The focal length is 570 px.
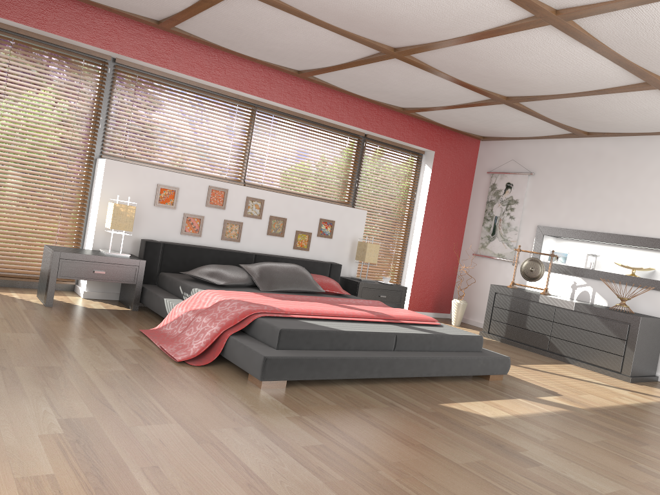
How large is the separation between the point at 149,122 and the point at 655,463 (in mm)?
4673

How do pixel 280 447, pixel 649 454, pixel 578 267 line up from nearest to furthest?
pixel 280 447, pixel 649 454, pixel 578 267

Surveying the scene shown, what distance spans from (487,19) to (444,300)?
4641mm

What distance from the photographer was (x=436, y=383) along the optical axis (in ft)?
12.9

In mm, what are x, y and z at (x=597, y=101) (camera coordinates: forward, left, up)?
(4794, -2246, 1224)

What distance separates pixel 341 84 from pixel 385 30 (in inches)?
68.4

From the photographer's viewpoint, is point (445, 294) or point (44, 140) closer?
point (44, 140)

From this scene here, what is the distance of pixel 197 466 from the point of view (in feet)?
6.80

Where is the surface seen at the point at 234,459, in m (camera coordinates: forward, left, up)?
(2.19, 0.37, -0.81)

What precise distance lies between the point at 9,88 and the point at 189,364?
9.55 feet

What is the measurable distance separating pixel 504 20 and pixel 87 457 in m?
3.26

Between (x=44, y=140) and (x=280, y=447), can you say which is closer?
(x=280, y=447)

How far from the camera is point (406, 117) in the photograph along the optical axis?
683 centimetres

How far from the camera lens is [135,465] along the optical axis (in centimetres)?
201

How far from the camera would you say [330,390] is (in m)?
3.33

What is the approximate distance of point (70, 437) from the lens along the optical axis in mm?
2136

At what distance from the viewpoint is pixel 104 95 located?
5047 millimetres

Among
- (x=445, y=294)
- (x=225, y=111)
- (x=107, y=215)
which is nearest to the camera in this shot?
(x=107, y=215)

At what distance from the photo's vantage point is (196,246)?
17.1 feet

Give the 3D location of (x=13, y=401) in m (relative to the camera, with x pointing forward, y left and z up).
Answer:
(2.39, 1.33, -0.64)

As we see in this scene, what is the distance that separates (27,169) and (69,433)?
334cm

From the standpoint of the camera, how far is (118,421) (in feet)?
7.75
